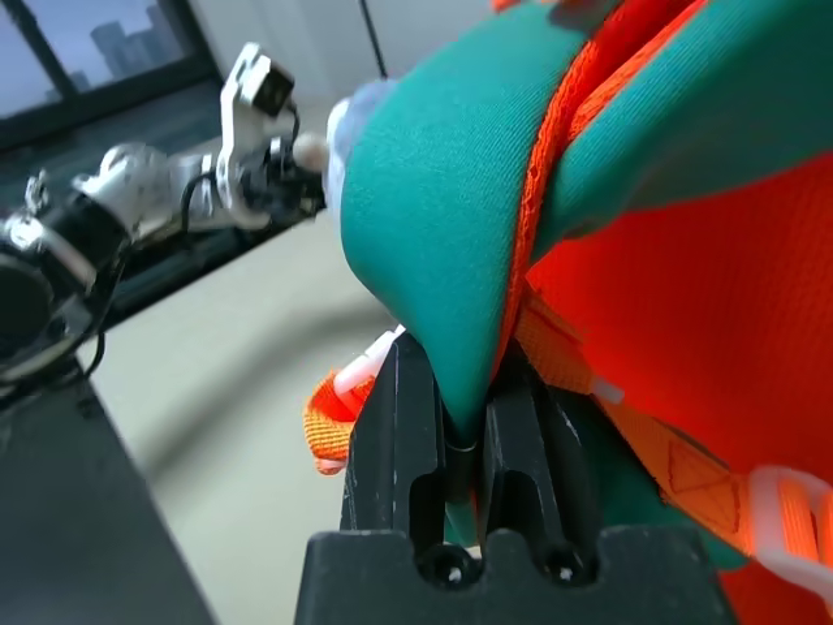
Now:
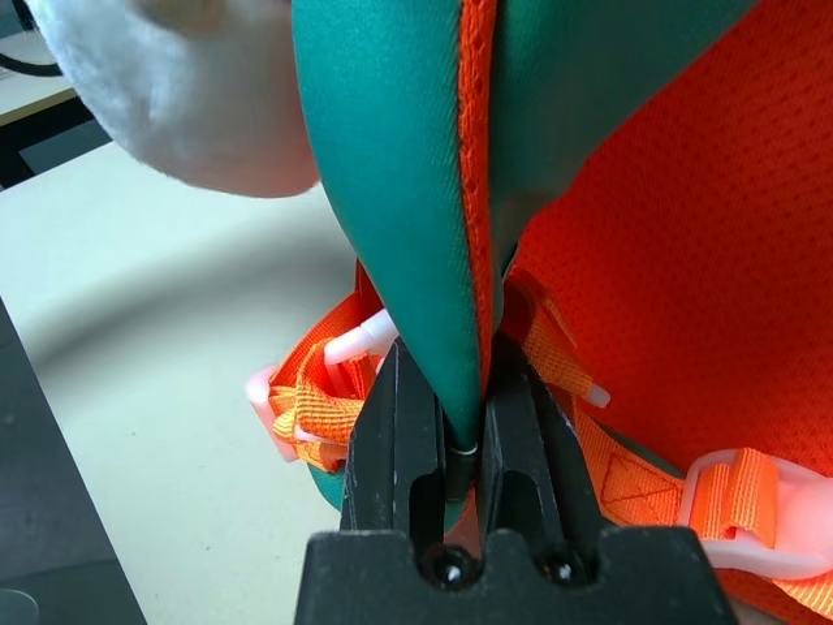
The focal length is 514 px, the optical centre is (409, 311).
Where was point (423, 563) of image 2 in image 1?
on the gripper
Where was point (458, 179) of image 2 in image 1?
moved
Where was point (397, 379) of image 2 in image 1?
on the gripper
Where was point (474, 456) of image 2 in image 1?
on the gripper
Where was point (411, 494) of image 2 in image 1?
on the gripper
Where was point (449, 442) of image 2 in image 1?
on the gripper
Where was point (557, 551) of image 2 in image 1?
on the gripper
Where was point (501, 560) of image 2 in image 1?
on the gripper
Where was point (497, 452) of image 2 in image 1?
on the gripper
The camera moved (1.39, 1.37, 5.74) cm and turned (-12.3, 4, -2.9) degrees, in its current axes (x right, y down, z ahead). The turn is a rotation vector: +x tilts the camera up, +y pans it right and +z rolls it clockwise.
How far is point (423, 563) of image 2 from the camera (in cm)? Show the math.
Match in image 1: it moves with the camera, so can't triangulate
Depth by eye: about 6.3 cm
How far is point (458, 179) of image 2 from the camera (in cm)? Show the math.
Match in image 1: it moved, so can't triangulate
Depth by eye: about 7.5 cm
